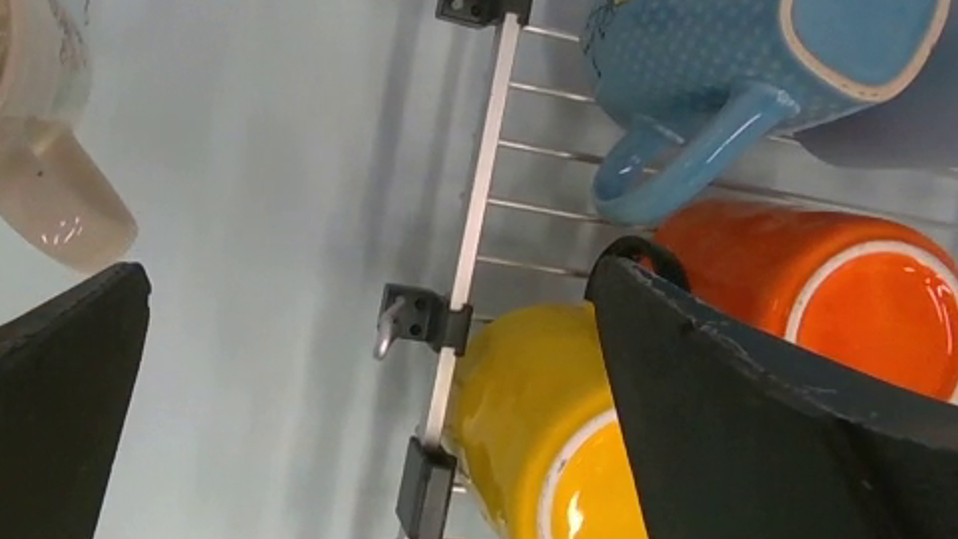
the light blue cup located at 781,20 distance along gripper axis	3.5 inches
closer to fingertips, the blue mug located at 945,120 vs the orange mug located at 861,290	the orange mug
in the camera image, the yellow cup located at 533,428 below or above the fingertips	below
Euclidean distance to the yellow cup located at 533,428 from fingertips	4.4 inches
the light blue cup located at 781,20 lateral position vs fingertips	right by 4.5 inches
